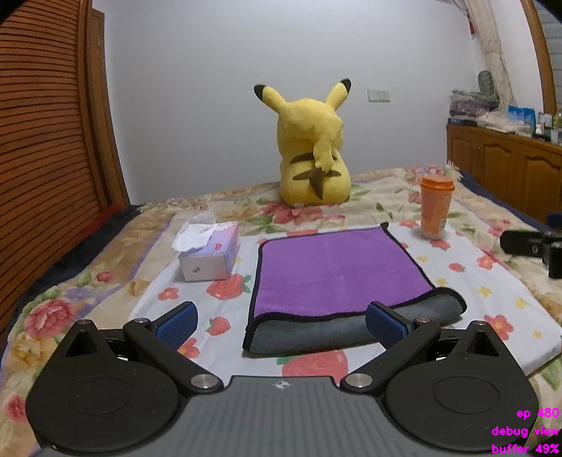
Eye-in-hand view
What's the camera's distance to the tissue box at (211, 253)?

45.0cm.

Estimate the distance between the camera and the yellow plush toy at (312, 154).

77.7cm.

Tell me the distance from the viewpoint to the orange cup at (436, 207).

48.5cm.

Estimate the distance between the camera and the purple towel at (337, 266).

46.4cm.

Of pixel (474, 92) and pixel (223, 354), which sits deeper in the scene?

Pixel (474, 92).

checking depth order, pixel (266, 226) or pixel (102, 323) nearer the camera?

Pixel (102, 323).

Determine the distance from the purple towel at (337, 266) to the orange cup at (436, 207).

25.9cm.

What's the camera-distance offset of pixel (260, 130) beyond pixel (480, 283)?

130.8cm.

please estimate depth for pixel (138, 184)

177.6cm.

